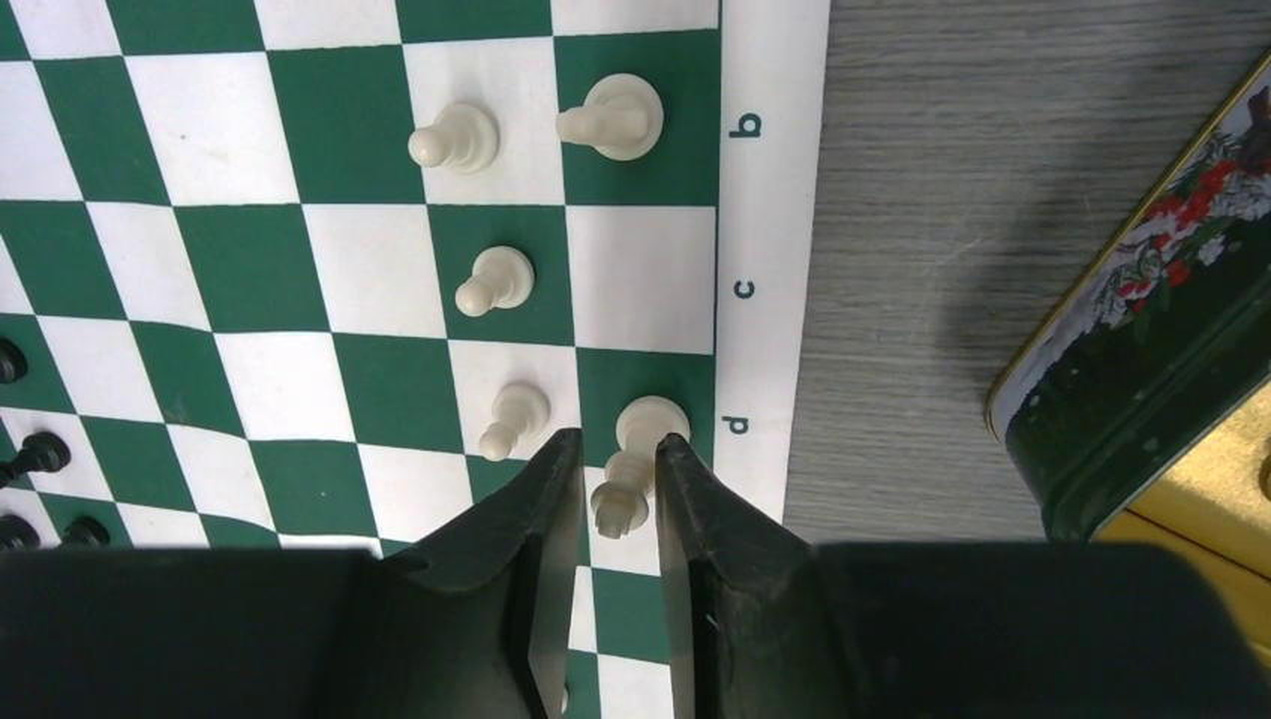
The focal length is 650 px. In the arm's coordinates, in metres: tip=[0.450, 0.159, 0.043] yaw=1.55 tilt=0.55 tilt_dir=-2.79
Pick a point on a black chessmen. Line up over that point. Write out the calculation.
Black chessmen: at (41, 456)
Where the gripper would land: (634, 406)
Error right in the picture ≈ -0.214 m
Error up in the picture ≈ -0.040 m
Picture right, in the arm's axes = (cos(yaw), sin(yaw)) = (cos(1.55), sin(1.55)) = (0.021, 1.000)
Picture up, in the arm's axes = (-sin(yaw), cos(yaw)) = (-1.000, 0.021)
Move = error right × picture right + error up × picture up = -0.214 × (0.021, 1.000) + (-0.040) × (-1.000, 0.021) = (0.036, -0.215) m
Goal = tip + move = (0.450, 0.159) + (0.036, -0.215) = (0.486, -0.056) m
Length of the move = √(0.036² + (-0.215)²) = 0.218 m
Lined up before moving (within 0.02 m)? 0.218 ≥ 0.02, so no
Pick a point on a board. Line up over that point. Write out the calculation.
Board: at (263, 382)
Where the gripper would land: (634, 406)
Error right in the picture ≈ -0.119 m
Error up in the picture ≈ -0.005 m (measured parallel to the ground, though from here the point appears above the landing spot)
Picture right, in the arm's axes = (cos(yaw), sin(yaw)) = (cos(1.55), sin(1.55)) = (0.021, 1.000)
Picture up, in the arm's axes = (-sin(yaw), cos(yaw)) = (-1.000, 0.021)
Move = error right × picture right + error up × picture up = -0.119 × (0.021, 1.000) + (-0.005) × (-1.000, 0.021) = (0.003, -0.119) m
Goal = tip + move = (0.450, 0.159) + (0.003, -0.119) = (0.453, 0.040) m
Length of the move = √(0.003² + (-0.119)²) = 0.119 m
Lined up before moving (within 0.02 m)? 0.119 ≥ 0.02, so no
